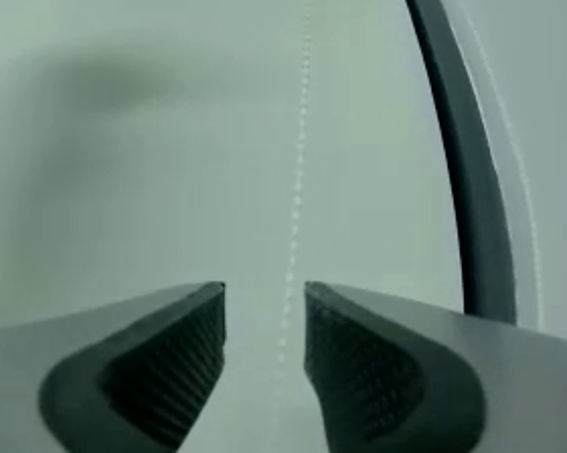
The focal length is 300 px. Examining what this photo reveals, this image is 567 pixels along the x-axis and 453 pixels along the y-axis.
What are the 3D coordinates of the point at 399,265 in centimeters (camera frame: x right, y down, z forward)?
(9.2, 3.4, 24.6)

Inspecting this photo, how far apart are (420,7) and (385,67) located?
9.4cm

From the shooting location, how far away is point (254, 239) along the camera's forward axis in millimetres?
240

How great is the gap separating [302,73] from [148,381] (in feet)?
0.867

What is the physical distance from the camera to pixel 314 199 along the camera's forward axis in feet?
0.812

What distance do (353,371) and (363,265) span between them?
15.8 cm

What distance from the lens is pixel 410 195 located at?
253mm

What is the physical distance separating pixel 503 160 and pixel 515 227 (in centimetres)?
5.6

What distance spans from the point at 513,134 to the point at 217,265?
0.257 metres

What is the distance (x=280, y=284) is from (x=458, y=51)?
0.281 m

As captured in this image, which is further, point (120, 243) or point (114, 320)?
point (120, 243)

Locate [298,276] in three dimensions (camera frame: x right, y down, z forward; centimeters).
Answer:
(1.2, 3.8, 23.9)

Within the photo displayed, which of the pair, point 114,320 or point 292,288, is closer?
point 114,320

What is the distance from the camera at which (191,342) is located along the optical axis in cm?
9.9

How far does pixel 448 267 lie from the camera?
24.9cm

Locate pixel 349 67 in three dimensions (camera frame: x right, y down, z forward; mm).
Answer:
(67, -149, 263)

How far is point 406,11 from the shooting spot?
0.275 metres

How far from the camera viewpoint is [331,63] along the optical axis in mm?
263

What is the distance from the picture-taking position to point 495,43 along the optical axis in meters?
0.203

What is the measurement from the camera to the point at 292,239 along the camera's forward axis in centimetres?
24.3
